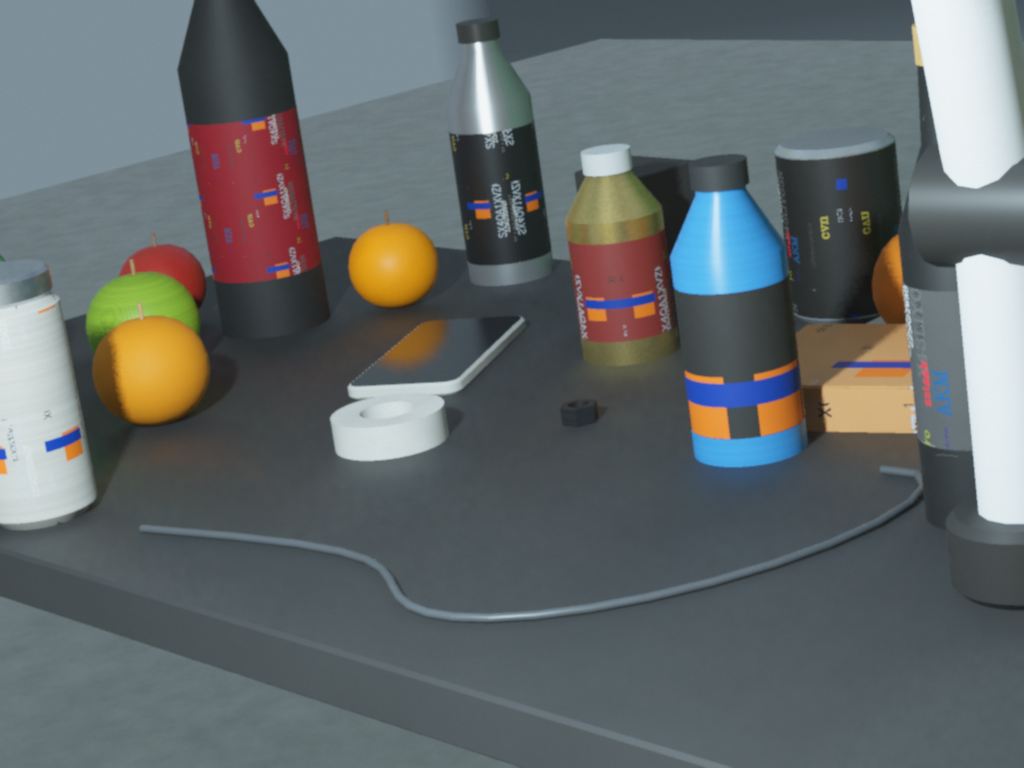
Question: Which one is more distant from the lens: the can @ x=837, y=218 or point x=672, y=153?
a) point x=672, y=153 b) the can @ x=837, y=218
Answer: a) point x=672, y=153

Question: Which one is more distant from the lens: point x=203, y=72 or point x=806, y=430?
a) point x=203, y=72 b) point x=806, y=430
Answer: a) point x=203, y=72

Question: Which one is more distant from the lens: point x=894, y=693 or the nut @ x=579, y=412?
a) point x=894, y=693 b) the nut @ x=579, y=412
Answer: b) the nut @ x=579, y=412

Question: Which one is more distant from the lens: the bottle @ x=620, y=264 or point x=457, y=240?
a) the bottle @ x=620, y=264 b) point x=457, y=240
Answer: b) point x=457, y=240

Question: Which one is more distant from the lens: point x=228, y=345 or point x=982, y=320?
a) point x=982, y=320 b) point x=228, y=345
Answer: b) point x=228, y=345

Question: Checking: how far is the bottle @ x=620, y=264 from the can @ x=837, y=218?
a) 0.14 metres b) 0.08 metres
Answer: a) 0.14 metres

